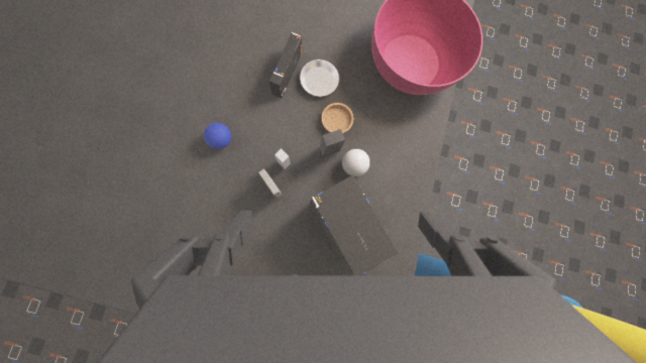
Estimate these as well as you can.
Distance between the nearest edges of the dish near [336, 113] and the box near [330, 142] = 0.010 m
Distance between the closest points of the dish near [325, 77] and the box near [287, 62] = 0.014 m
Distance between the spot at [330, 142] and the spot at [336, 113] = 0.097 m
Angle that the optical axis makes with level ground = 82 deg
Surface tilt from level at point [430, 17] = 63 deg
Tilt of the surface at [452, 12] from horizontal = 80 deg
